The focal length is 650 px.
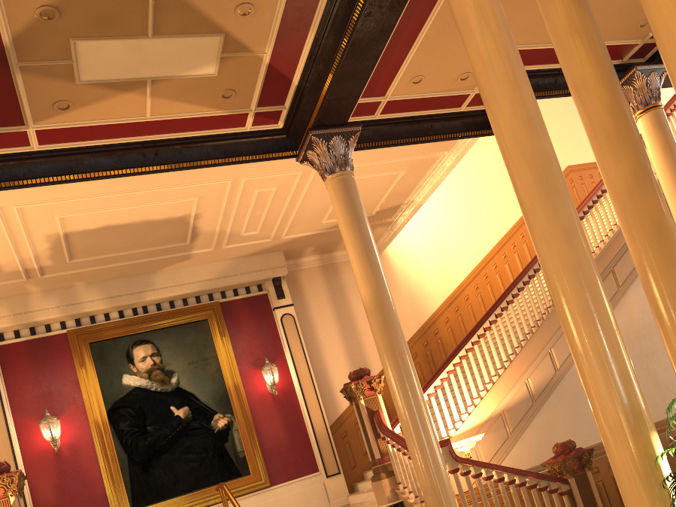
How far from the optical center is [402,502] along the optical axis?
25.1 feet

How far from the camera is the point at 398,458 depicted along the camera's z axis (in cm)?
776

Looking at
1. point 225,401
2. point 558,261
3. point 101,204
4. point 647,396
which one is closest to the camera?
point 558,261

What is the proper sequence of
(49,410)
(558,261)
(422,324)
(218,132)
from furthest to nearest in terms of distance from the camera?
1. (422,324)
2. (49,410)
3. (218,132)
4. (558,261)

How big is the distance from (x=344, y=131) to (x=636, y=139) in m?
3.77

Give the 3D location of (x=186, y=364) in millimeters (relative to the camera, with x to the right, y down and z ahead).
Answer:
(-2613, 1922, 11400)

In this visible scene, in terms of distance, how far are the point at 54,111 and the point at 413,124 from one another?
429 centimetres

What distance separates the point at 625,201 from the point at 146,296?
27.9 feet

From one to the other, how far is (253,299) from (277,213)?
215 centimetres

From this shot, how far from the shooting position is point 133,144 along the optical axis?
7.65 metres

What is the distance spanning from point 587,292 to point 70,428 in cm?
897

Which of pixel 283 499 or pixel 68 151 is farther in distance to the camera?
pixel 283 499

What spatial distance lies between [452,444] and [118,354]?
6.25m

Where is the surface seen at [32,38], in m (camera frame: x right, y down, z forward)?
(-2.50, -1.70, 5.94)

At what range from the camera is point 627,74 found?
8825 millimetres

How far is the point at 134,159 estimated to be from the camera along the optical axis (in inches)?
304

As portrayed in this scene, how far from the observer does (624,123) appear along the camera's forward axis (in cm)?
495

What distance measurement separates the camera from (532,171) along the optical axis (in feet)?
15.0

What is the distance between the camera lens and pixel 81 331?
1113 centimetres

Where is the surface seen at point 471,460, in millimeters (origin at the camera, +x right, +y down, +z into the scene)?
(1533, 2323, 7065)

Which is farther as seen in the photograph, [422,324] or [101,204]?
[422,324]

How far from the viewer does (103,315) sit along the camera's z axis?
450 inches

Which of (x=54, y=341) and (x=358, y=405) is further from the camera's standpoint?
(x=54, y=341)
